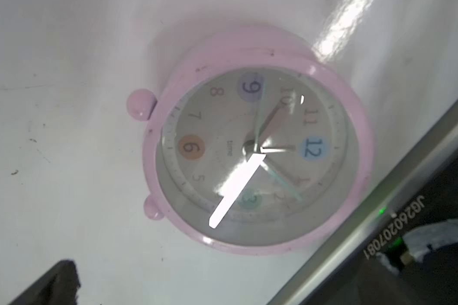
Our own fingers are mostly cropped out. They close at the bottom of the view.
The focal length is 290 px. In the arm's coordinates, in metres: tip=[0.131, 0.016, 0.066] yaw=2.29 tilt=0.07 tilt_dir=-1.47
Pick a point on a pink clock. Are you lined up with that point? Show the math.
Pink clock: at (259, 142)
Where the gripper would land: (223, 197)
Error right in the picture ≈ 0.015 m
Error up in the picture ≈ 0.023 m
Picture right, in the arm's axes = (cos(yaw), sin(yaw)) = (cos(2.29), sin(2.29)) = (-0.659, 0.752)
Picture up, in the arm's axes = (-sin(yaw), cos(yaw)) = (-0.752, -0.659)
Move = error right * picture right + error up * picture up = 0.015 * (-0.659, 0.752) + 0.023 * (-0.752, -0.659) = (-0.027, -0.004) m
Target = tip + move = (0.131, 0.016) + (-0.027, -0.004) = (0.104, 0.012) m
Distance to move = sqrt((-0.027)^2 + (-0.004)^2) = 0.027 m
Lined up (within 0.02 m)? 0.027 >= 0.02, so no
